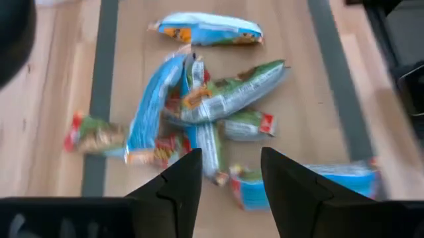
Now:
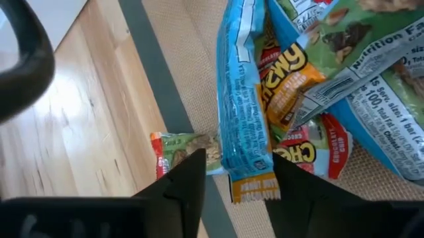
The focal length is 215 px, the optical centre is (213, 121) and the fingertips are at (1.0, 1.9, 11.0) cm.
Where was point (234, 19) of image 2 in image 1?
[163, 75]
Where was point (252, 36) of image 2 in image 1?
[169, 87]
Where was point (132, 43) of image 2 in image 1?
[94, 47]
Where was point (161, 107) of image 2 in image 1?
[92, 97]
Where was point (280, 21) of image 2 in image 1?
[184, 85]
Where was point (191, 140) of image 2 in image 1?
[104, 124]
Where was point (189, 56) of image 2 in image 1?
[131, 73]
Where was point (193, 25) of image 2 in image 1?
[143, 57]
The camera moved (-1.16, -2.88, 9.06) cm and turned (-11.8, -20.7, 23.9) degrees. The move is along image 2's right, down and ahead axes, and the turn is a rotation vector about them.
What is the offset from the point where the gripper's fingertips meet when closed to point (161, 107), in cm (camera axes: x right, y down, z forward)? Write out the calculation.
Match in image 1: (92, 97)
Lens distortion: small
Corrected for the turn = (92, 97) rotated by (11.8, 20.7, -23.9) degrees = (169, 89)
Shift in y = 89 - 107 = -18 px
Pixels from centre = 89 - 121 = -32 px
Depth = (focal length × move down - pixels from centre × move ahead) / shift = (215 × (-2.88) - (-32) × 9.06) / (-18) = (-619.2 - (-289.92)) / (-18) = -329.28 / (-18) = 18.3 cm
Right of the camera = (x - centre x) × depth / focal length = (161 - 213) × 18.3 / 215 = -4.4 cm
Down from the camera = (y - centre y) × depth / focal length = (107 - 121) × 18.3 / 215 = -1.2 cm
From the fingertips = (right, down, depth) - fingertips = (-4.4, -1.2, 18.3) - (1.0, 1.9, 11.0) = (-5.4, -3.1, 7.3) cm
Between the fingers? no
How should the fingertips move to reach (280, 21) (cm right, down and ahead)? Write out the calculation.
Match in image 1: (184, 85)
Lens distortion: small
Corrected for the turn = (184, 85) rotated by (11.8, 20.7, -23.9) degrees = (238, 37)
Shift in x = 238 - 280 = -42 px
Pixels from centre = 238 - 213 = 25 px
Depth = (focal length × move right - pixels from centre × move ahead) / shift = (215 × (-1.16) - 25 × 9.06) / (-42) = (-249.4 - 226.5) / (-42) = -475.9 / (-42) = 11.3 cm
Right of the camera = (x - centre x) × depth / focal length = (280 - 213) × 11.3 / 215 = 3.5 cm
Down from the camera = (y - centre y) × depth / focal length = (21 - 121) × 11.3 / 215 = -5.3 cm
From the fingertips = (right, down, depth) - fingertips = (3.5, -5.3, 11.3) - (1.0, 1.9, 11.0) = (2.5, -7.2, 0.3) cm
Between the fingers? no
